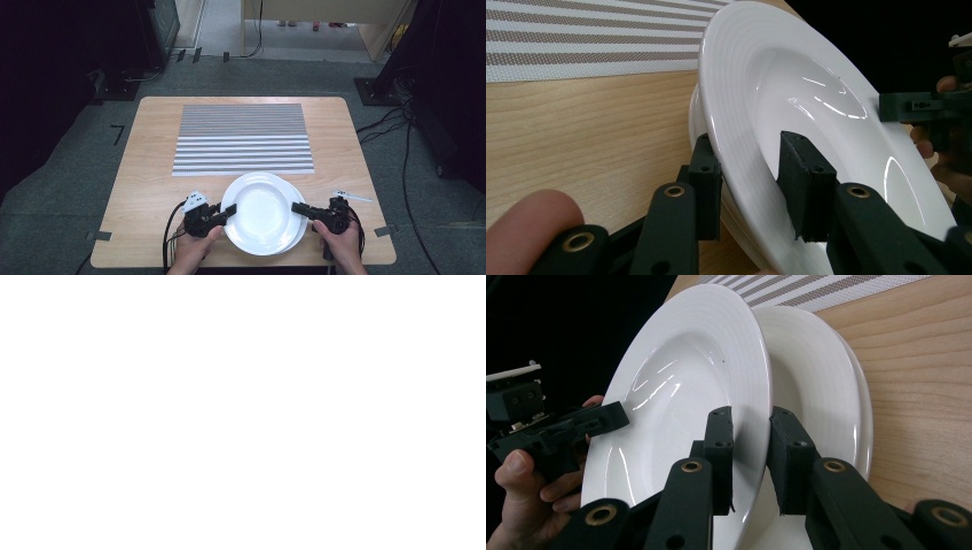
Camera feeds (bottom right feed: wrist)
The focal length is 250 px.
Query: From where this photo was taken, how far away is the spot at (634,316)? I need it in centimetres.
Result: Approximately 115.3 centimeters.
Query: Which one is closer up, the top plate at (681,378) or the spot at (708,354)?
Result: The spot at (708,354).
Query: What's the distance between the top plate at (681,378) and the spot at (634,316)? I need it in centimetres.
Result: Approximately 110.3 centimeters.
Query: Relative to the camera, is the spot at (567,455) nearer than the spot at (912,299)?
Result: Nope.
Query: What distance separates the spot at (771,294) from the camera? I need it in centimetres.
Result: Approximately 26.4 centimeters.
Query: The spot at (845,395) is less than 20 centimeters from camera, true?
Result: Yep.
Query: Is it more than 5.1 centimeters from the camera to the spot at (766,349)?
Result: Yep.
